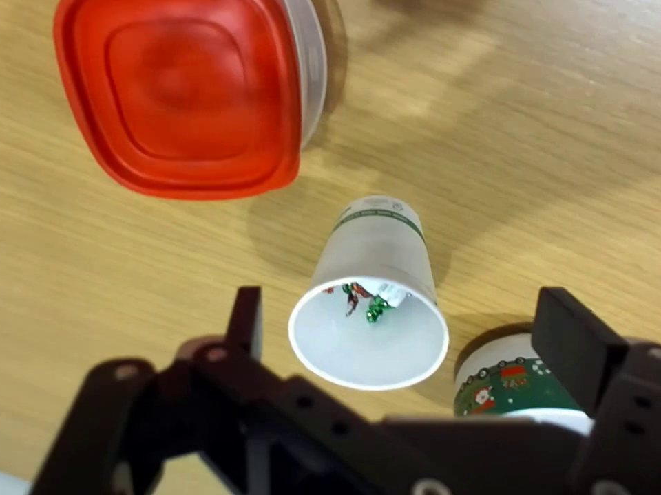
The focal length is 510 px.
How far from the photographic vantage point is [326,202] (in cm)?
36.2

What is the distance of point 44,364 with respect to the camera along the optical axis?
1.730 ft

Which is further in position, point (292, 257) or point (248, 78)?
point (292, 257)

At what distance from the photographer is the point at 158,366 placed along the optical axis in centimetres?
50.1

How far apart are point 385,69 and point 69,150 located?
0.235m

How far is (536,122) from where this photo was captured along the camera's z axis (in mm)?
309

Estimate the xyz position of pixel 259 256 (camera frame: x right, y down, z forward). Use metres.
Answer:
(-0.056, 0.007, 0.400)

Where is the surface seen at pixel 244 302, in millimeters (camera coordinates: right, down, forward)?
(-24, 16, 141)

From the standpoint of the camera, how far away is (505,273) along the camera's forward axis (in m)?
0.376

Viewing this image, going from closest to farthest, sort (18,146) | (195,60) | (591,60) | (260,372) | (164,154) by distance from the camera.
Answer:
(260,372) < (195,60) < (164,154) < (591,60) < (18,146)

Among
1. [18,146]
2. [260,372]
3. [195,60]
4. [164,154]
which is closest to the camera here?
[260,372]

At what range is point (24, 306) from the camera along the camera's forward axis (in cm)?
47.5

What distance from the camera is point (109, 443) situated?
0.277 ft

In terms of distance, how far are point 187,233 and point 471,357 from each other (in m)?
0.244

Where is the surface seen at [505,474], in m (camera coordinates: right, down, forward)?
(0.029, 0.037, 0.084)

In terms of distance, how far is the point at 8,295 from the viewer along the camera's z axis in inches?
18.47

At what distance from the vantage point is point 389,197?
35.1 centimetres

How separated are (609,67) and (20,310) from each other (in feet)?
1.712

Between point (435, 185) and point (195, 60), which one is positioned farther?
point (435, 185)

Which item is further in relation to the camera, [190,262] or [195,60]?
[190,262]

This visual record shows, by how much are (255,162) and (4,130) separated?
235 millimetres

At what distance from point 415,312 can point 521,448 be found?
0.755 feet

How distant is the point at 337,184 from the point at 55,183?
0.222m
